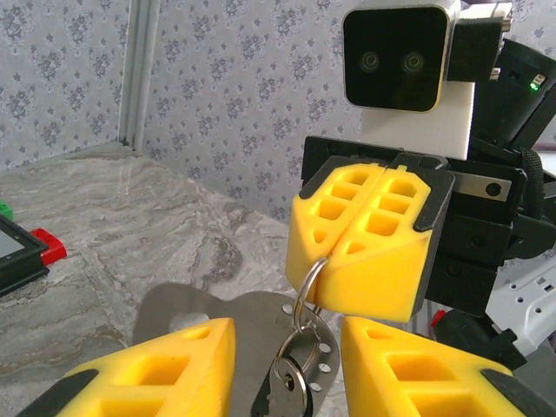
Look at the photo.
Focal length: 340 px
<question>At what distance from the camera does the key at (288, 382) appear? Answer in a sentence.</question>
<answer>From the lens, the key at (288, 382) is about 10.5 cm away.</answer>
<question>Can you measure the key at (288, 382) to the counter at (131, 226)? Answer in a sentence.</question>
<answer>Between the key at (288, 382) and the counter at (131, 226), the distance is 51.6 cm.</answer>
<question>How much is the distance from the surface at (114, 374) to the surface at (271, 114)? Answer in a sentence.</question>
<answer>The actual distance between the surface at (114, 374) and the surface at (271, 114) is close to 70.4 cm.</answer>
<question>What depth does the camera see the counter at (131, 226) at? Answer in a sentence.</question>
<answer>Measured from the camera, the counter at (131, 226) is 55.6 cm away.</answer>
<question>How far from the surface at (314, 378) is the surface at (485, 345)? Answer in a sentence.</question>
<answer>Going straight from the surface at (485, 345) to the surface at (314, 378) covers 34.9 cm.</answer>
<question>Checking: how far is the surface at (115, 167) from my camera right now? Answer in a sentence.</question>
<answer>From where the picture was taken, the surface at (115, 167) is about 69.5 cm away.</answer>
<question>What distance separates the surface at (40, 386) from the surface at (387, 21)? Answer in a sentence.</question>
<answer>Between the surface at (40, 386) and the surface at (387, 21), the distance is 41.1 cm.</answer>
